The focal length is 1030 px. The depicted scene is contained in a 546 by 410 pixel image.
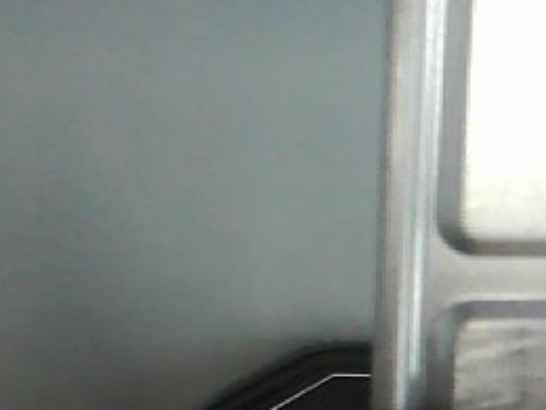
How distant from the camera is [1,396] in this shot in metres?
0.970

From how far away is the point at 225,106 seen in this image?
0.928 meters

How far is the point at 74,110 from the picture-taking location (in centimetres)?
93.4

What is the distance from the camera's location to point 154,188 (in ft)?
3.083

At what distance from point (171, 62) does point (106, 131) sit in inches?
3.29

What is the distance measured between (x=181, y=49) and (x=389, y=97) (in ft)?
2.705

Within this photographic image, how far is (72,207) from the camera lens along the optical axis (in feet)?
3.098

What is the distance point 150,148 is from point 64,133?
75 mm

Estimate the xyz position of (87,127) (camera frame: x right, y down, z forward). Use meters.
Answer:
(-0.161, -0.067, 0.935)

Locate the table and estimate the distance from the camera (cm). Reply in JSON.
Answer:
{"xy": [36, 198], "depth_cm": 94.4}

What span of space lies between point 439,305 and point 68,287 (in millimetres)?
863

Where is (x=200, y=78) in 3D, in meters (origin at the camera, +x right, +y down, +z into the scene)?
(-0.062, -0.110, 0.927)

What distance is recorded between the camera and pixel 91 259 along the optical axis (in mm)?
950

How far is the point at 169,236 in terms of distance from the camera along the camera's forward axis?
94.4 cm

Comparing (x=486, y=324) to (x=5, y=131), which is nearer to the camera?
(x=486, y=324)

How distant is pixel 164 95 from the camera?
0.930 m

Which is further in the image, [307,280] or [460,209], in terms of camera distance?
[307,280]
